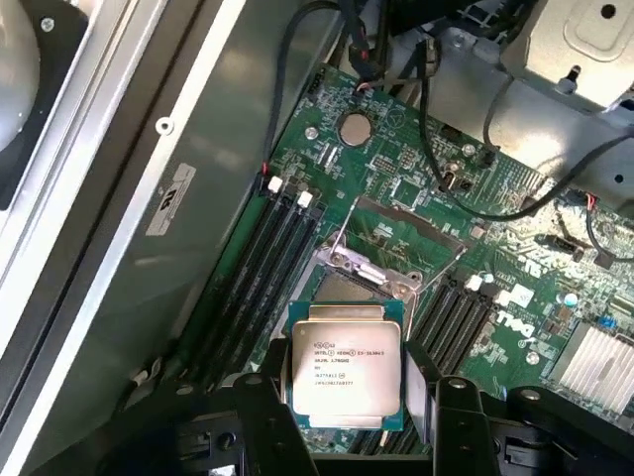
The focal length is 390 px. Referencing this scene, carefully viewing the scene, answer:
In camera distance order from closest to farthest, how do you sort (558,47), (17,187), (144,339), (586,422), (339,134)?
(586,422)
(558,47)
(144,339)
(339,134)
(17,187)

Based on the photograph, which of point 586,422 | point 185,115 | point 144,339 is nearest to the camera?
point 586,422

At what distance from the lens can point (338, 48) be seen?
26.2cm

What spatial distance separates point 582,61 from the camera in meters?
0.164

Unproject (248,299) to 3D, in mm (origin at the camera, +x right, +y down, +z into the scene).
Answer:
(-46, 38, 260)

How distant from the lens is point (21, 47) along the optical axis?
0.836 ft

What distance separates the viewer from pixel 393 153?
25.2 centimetres

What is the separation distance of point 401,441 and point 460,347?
0.074m

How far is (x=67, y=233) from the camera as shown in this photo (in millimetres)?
107

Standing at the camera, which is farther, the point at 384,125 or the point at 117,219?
the point at 384,125

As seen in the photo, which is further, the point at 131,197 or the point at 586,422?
the point at 131,197

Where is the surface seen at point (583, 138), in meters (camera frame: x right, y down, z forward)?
(0.179, -0.070, 0.258)

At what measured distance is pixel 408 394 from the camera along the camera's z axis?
0.134 meters

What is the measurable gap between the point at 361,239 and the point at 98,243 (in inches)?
6.83

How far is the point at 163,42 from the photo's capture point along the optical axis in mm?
103

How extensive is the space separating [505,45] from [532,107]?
0.258 feet

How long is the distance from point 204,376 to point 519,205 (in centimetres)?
23.6

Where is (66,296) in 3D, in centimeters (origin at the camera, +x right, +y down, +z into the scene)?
(-7.0, 1.5, 10.9)

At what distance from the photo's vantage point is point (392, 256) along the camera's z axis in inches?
10.06

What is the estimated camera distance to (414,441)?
25.8 centimetres

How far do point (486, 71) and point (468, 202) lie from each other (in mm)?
92

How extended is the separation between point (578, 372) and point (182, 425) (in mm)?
252
